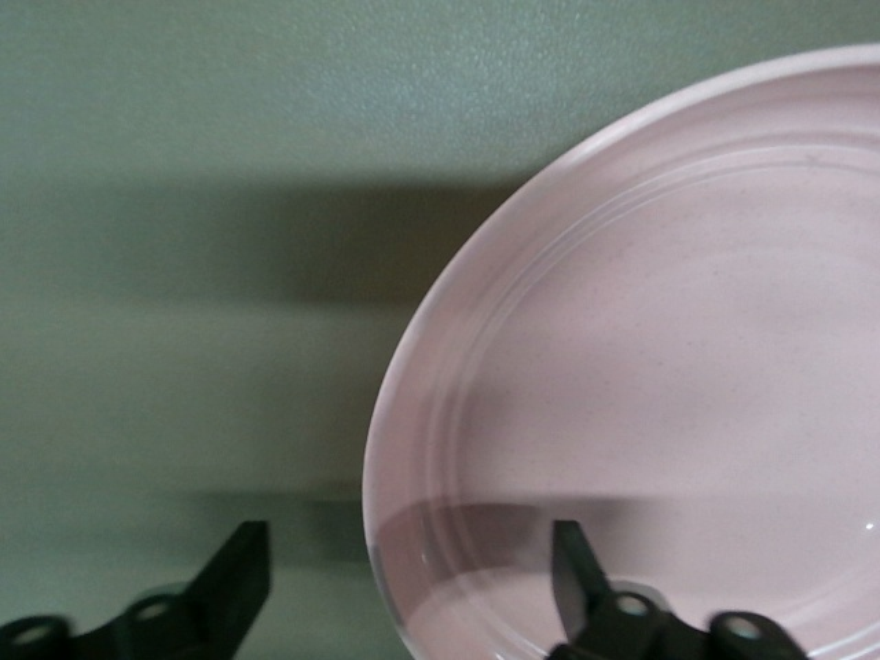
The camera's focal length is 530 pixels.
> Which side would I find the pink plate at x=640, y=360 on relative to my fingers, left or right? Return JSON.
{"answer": "right"}
